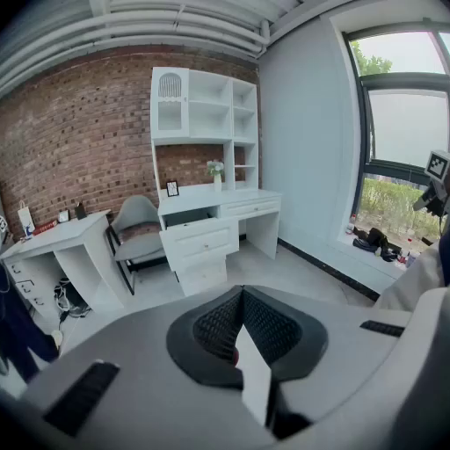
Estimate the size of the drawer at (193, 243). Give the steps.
True size ≈ 36.4 cm
Edge pixels: (165, 251), (237, 231)
Size in pixels = √((237 − 165)² + (251 − 231)²) = 75 px
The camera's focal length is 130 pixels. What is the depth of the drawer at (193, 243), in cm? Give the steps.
Distance from the camera = focal length × true size / size in pixels = 130 × 36.4 / 75 = 63.1 cm
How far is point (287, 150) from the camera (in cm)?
128.1
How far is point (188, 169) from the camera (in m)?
1.27
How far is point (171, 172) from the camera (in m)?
1.20
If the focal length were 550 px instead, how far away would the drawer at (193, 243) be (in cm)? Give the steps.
Distance from the camera = focal length × true size / size in pixels = 550 × 36.4 / 75 = 266.9 cm
